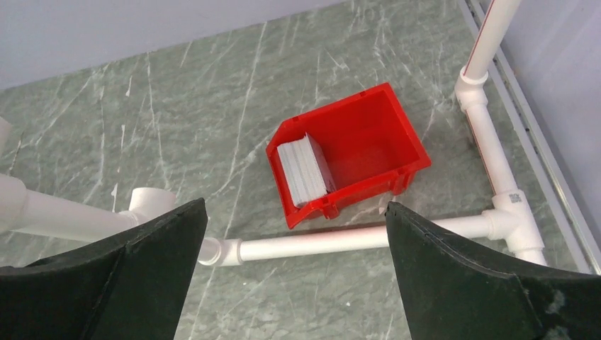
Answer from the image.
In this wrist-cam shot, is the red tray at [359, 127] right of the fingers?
Yes
